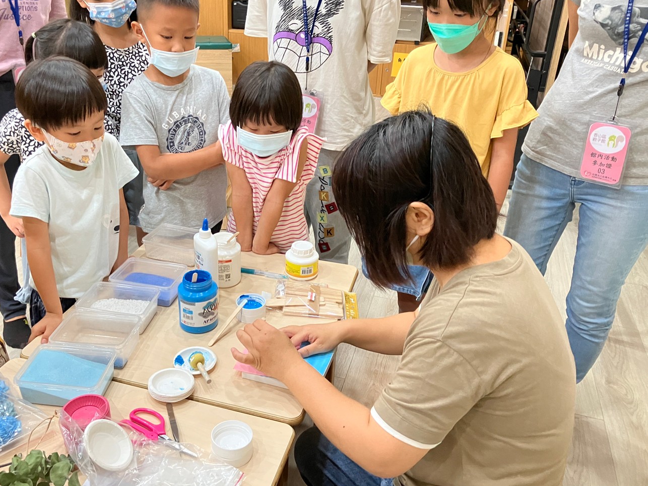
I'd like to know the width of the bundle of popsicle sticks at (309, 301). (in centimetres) I'd estimate 6 centimetres.
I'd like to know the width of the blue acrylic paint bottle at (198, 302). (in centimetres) I'd estimate 7 centimetres.
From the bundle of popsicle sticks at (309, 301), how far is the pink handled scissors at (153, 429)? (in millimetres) Just about 415 millimetres.
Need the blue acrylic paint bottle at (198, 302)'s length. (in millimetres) About 109 millimetres.
